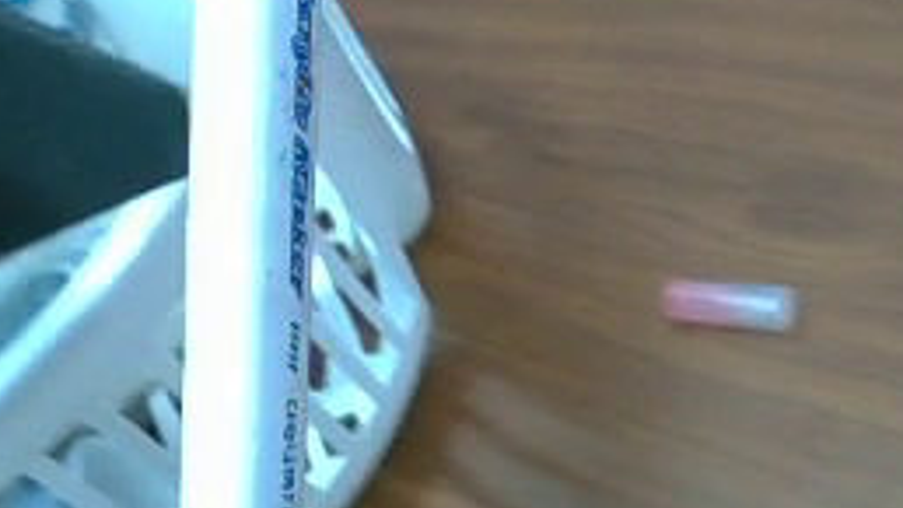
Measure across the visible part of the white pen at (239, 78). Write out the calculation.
Physical span: about 1.2 cm
Endpoints: (193, 77), (312, 80)
Span in pixels = sqrt((312 - 193)^2 + (80 - 77)^2) = 119 px
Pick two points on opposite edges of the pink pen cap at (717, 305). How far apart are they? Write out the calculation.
Physical span: about 4.2 cm
Endpoints: (662, 303), (798, 310)
Span in pixels = sqrt((798 - 662)^2 + (310 - 303)^2) = 136 px
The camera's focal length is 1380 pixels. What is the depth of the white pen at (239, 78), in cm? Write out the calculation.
Depth = focal length * physical span / span in pixels = 1380 * 1.2 / 119 = 13.9 cm
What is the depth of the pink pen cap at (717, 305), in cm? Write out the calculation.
Depth = focal length * physical span / span in pixels = 1380 * 4.2 / 136 = 42.6 cm
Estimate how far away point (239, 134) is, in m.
0.137
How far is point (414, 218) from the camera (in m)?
0.507
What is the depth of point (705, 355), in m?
0.427
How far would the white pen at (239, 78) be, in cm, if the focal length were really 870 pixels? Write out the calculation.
Depth = focal length * physical span / span in pixels = 870 * 1.2 / 119 = 8.8 cm
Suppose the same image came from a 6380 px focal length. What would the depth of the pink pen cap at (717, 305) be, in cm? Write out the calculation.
Depth = focal length * physical span / span in pixels = 6380 * 4.2 / 136 = 197.0 cm
